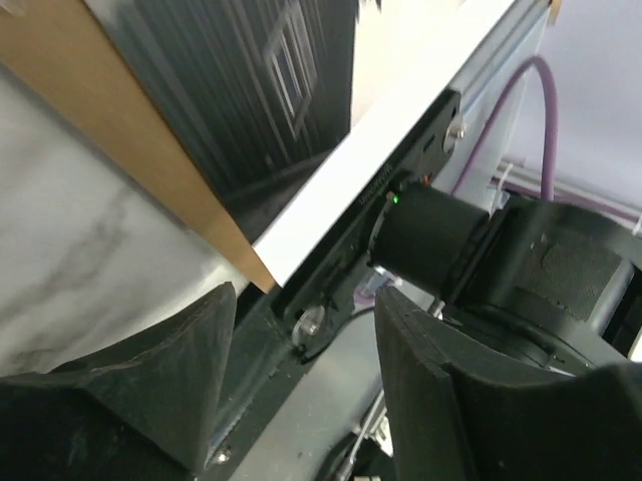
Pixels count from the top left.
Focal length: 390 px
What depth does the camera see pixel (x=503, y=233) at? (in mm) That's 211 millimetres.
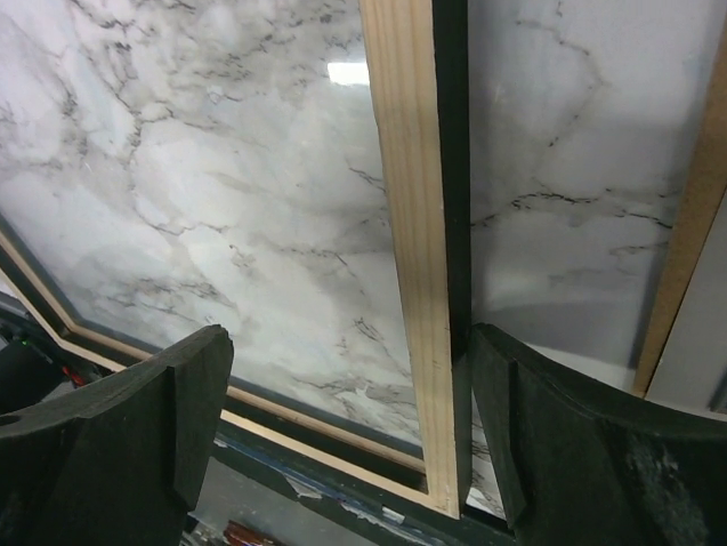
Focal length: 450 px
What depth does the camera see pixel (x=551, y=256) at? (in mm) That's 122 millimetres.
